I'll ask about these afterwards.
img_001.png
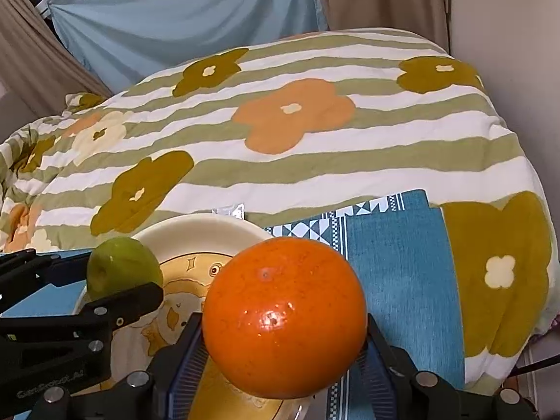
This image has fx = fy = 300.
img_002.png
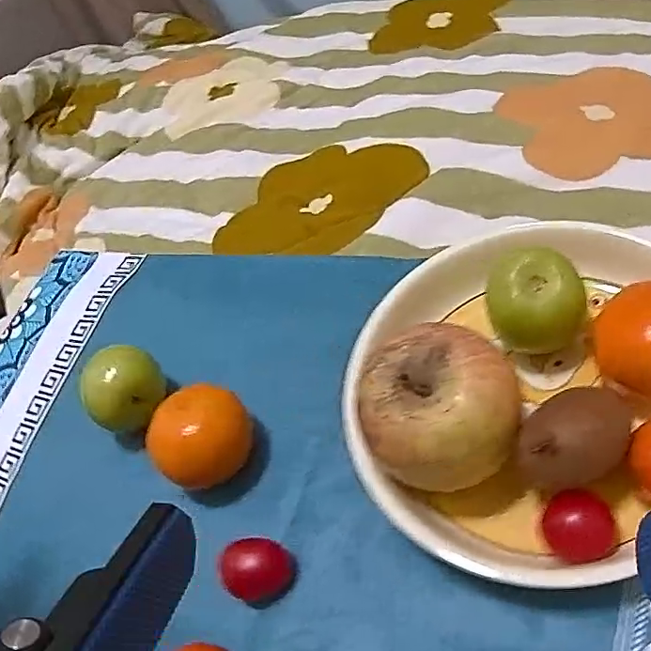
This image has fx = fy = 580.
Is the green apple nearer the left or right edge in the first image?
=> left
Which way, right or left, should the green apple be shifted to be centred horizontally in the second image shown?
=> left
